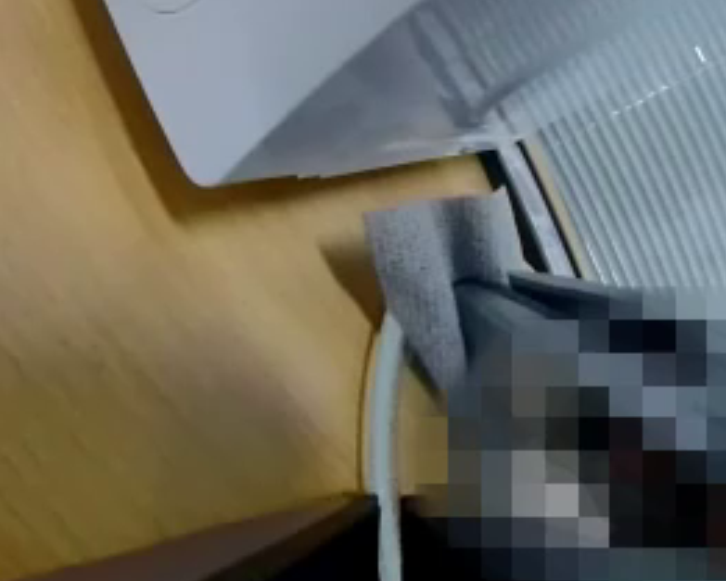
Would you say pixel (101, 373) sits under 4 centimeters away from the camera? (yes/no)
No.
Depth comparison between pixel (393, 173) and pixel (671, 276): which is farther?
Pixel (671, 276).
Depth reading at pixel (349, 359)?
13.1 centimeters.
Tell me how far it is between pixel (90, 354) and pixel (424, 204).
11.2 centimeters.
Which of pixel (424, 204) and pixel (90, 354) is the camera farther from?
Pixel (424, 204).
Looking at this photo, what's the depth of pixel (410, 454)?
13.4 centimeters.
